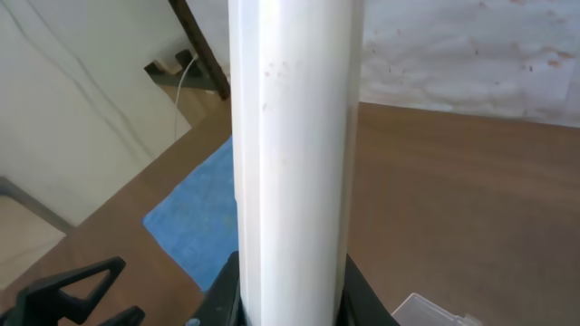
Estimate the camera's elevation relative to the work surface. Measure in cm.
37.8 cm
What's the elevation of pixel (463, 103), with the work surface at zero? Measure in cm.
2.1 cm
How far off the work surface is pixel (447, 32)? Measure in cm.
14.5 cm
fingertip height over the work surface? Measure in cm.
29.3 cm
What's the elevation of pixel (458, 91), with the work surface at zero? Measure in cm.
4.3 cm
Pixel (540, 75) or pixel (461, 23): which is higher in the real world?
Pixel (461, 23)
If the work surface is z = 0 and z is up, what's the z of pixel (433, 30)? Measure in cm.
15.0 cm
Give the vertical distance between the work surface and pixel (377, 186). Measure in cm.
0.0 cm
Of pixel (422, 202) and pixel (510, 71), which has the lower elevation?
Pixel (422, 202)
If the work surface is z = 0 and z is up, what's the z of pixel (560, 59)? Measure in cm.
9.9 cm
